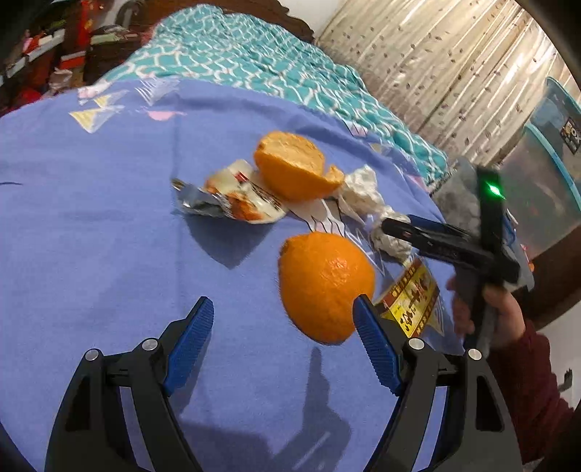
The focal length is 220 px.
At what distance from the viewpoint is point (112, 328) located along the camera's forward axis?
97 mm

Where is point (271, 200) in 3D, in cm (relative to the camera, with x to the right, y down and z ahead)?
(-1.3, -4.3, 21.7)

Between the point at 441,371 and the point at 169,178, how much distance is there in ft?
0.76

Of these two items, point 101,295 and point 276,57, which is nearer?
point 101,295

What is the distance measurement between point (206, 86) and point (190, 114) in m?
0.11

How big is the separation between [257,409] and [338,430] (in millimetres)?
68

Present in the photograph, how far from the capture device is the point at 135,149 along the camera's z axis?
0.587 ft

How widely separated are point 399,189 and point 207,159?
39.6 cm

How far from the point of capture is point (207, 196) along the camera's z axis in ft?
0.46

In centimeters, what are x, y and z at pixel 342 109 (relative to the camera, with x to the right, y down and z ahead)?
(18.9, -44.3, 62.1)

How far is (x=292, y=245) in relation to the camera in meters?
0.17

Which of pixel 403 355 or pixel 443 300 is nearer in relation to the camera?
pixel 403 355

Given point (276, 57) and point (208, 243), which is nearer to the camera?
point (208, 243)

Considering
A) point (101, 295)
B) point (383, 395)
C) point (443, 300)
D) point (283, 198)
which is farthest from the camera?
point (443, 300)

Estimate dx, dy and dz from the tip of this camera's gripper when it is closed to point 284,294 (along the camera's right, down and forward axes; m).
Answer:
(-0.001, 0.003, 0.034)

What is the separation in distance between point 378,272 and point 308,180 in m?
0.13

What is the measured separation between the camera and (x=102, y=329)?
0.307ft

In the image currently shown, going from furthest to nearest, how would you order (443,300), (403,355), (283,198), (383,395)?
(443,300) → (283,198) → (383,395) → (403,355)

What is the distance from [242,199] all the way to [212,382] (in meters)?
0.14

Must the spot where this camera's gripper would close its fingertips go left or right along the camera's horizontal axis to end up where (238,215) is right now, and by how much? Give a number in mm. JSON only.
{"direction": "left", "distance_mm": 31}

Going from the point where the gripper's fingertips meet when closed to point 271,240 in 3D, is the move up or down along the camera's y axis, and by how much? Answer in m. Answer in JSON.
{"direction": "up", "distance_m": 0.038}

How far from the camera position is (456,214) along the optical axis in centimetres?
52.9

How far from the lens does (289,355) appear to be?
14.3cm

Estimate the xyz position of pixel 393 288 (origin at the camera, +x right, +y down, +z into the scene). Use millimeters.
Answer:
(105, 43, 197)

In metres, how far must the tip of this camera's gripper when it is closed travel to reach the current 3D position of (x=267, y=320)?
0.03

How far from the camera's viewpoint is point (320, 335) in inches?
6.05

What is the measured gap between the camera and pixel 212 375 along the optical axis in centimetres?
11.2
